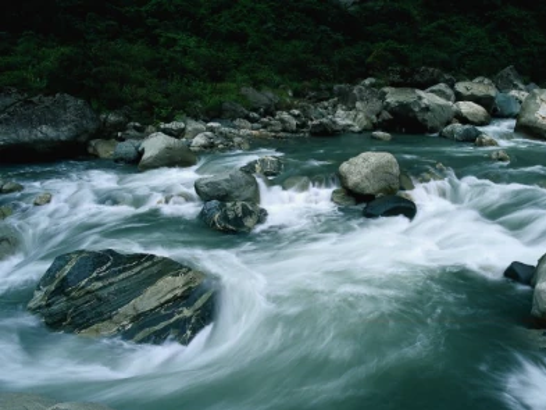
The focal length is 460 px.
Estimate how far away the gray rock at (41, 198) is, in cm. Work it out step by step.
Opposite edges: (32, 202), (52, 196)
True size ≈ 39.0 cm
Apparent size = √((52 - 32)² + (202 - 196)²) = 21 px
Distance = focal length × true size / apparent size = 460 × 39.0 / 21 = 854.3 cm
